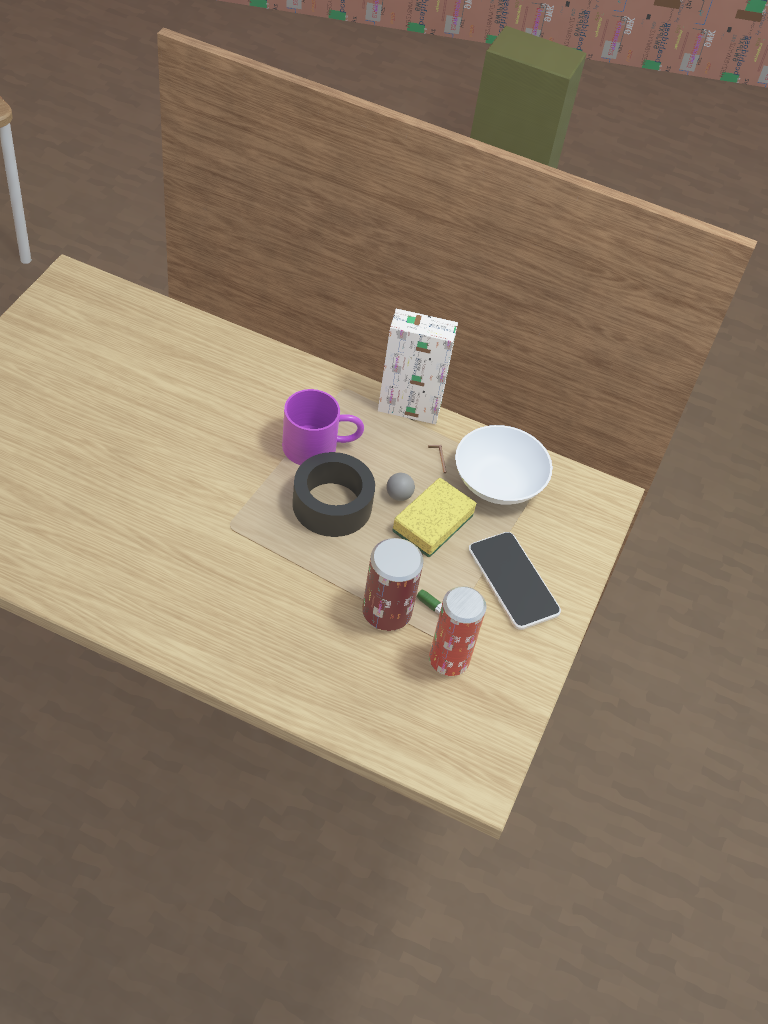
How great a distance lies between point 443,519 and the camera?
169.5cm

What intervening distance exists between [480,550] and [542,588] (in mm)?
99

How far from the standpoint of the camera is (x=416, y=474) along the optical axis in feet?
5.833

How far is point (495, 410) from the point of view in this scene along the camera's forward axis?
230.6 cm

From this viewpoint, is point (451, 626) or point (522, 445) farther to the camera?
point (522, 445)

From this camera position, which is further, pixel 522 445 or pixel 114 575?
pixel 522 445

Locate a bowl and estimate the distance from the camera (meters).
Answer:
(503, 464), 1.801 meters

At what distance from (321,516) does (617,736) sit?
1.220 metres

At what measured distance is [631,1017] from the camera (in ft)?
7.465

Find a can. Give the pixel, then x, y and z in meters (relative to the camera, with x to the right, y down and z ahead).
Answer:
(457,630), at (0.088, 0.143, 1.493)

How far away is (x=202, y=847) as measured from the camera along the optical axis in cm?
238.7

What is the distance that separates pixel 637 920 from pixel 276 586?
1.196 metres

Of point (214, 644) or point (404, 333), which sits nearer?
point (214, 644)

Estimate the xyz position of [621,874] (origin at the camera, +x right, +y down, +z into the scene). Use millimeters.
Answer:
(467, 713, 2442)

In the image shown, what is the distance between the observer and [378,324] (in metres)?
2.274

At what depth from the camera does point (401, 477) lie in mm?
1719

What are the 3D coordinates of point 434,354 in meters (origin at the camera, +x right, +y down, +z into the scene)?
(0.070, -0.220, 1.730)

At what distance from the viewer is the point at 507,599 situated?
1651 millimetres

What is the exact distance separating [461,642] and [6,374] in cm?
80.0
